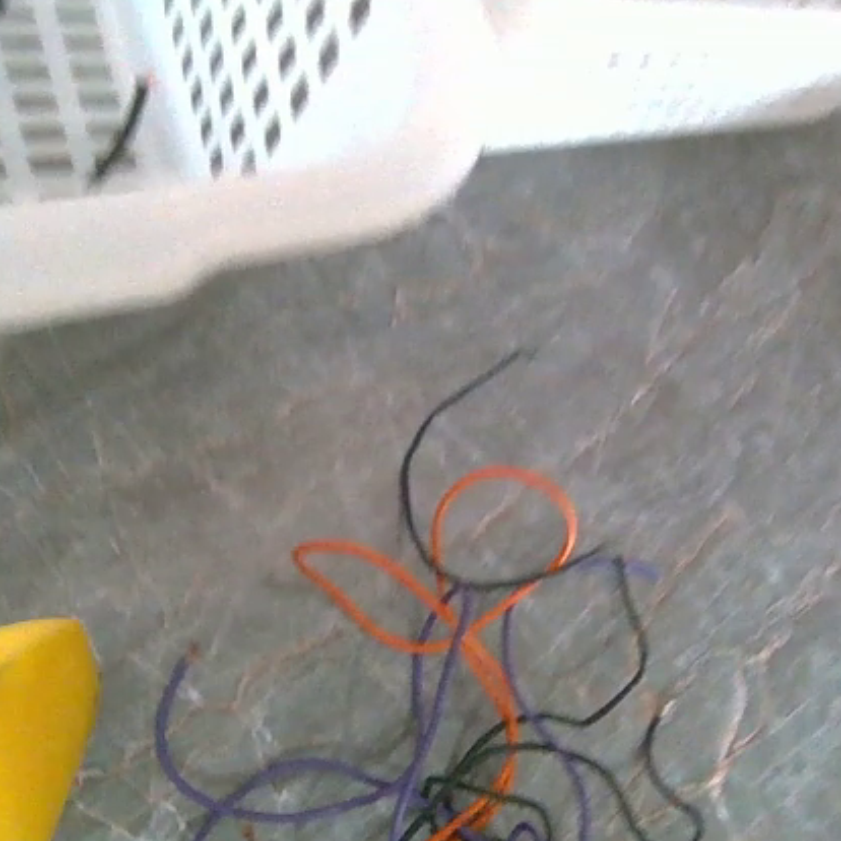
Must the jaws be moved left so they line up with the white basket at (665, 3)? no
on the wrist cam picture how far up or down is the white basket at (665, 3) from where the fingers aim up 6.7 centimeters
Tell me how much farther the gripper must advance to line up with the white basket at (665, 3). 11.5 centimeters
